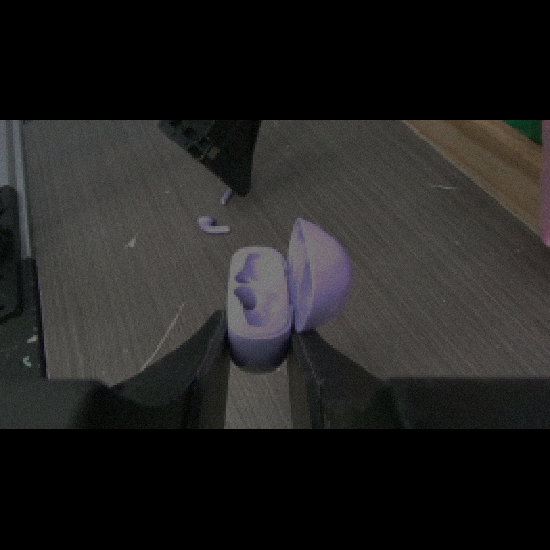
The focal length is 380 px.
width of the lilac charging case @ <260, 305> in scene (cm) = 4.5
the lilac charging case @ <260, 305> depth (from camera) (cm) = 12.3
